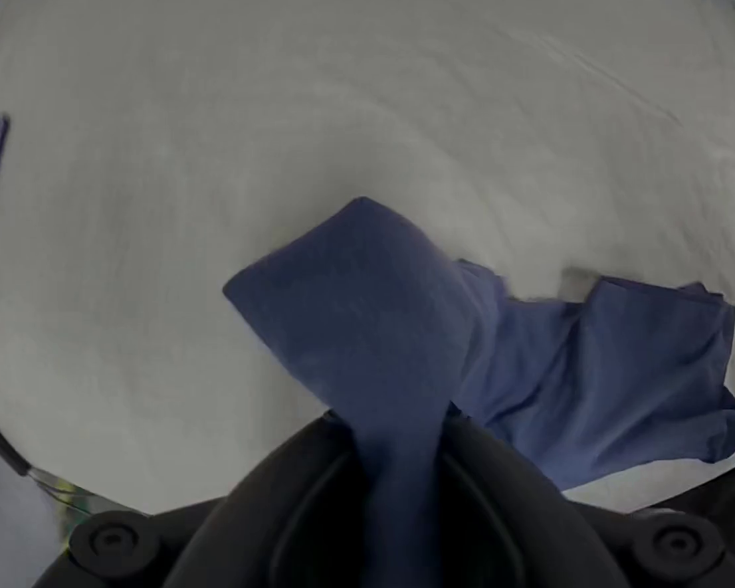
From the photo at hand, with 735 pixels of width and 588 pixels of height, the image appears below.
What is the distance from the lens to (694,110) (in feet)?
1.167

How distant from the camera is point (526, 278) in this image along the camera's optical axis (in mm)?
284

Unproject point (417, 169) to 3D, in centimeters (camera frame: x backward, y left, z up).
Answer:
(-29.5, -4.1, 10.2)

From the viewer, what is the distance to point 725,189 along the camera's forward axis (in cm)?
33.1

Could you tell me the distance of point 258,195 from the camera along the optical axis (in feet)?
0.919

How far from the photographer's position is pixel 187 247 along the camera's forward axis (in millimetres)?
270

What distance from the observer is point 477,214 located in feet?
0.954

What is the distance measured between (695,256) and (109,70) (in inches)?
26.10

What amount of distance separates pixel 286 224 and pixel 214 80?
0.547 ft

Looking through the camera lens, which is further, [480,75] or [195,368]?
[480,75]

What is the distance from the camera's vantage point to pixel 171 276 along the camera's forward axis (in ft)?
0.872

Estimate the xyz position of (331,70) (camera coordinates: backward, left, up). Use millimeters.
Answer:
(-307, 37, 205)

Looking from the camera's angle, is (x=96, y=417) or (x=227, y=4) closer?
(x=96, y=417)

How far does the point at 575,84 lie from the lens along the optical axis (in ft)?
1.094

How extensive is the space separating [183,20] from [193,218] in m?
0.246

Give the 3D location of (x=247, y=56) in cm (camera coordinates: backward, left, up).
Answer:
(-30.4, 12.2, 22.3)

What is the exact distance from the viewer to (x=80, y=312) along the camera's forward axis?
0.256m

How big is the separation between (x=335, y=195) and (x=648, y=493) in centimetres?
41.4

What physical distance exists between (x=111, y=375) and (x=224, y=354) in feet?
0.331

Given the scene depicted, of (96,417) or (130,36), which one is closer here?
(96,417)

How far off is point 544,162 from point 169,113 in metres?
0.351
